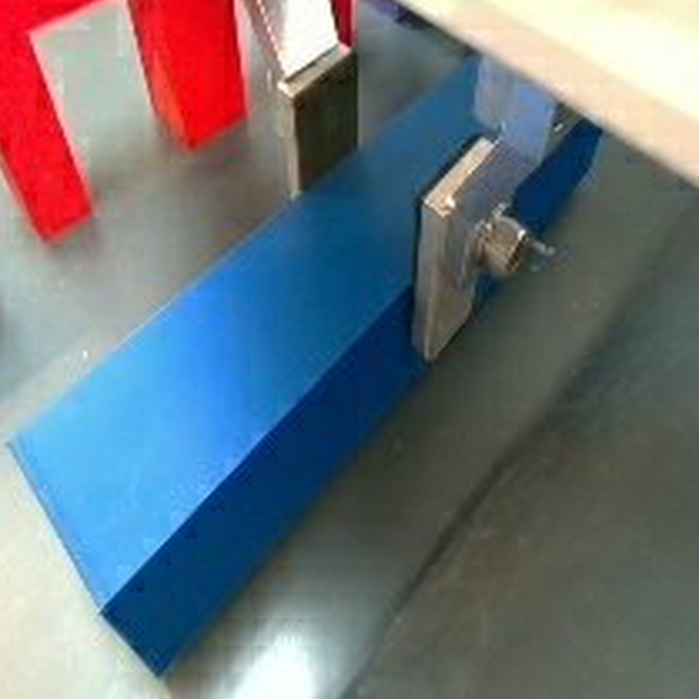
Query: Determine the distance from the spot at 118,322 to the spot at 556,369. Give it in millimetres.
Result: 145 mm
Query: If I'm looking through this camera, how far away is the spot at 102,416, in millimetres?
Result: About 104 mm.
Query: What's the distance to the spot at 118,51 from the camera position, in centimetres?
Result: Roughly 25.4 cm from the viewpoint.
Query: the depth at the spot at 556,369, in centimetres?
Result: About 16.9 cm from the camera.
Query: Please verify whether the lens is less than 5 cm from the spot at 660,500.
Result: No
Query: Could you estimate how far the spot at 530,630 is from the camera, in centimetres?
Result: I'd estimate 9.9 cm.
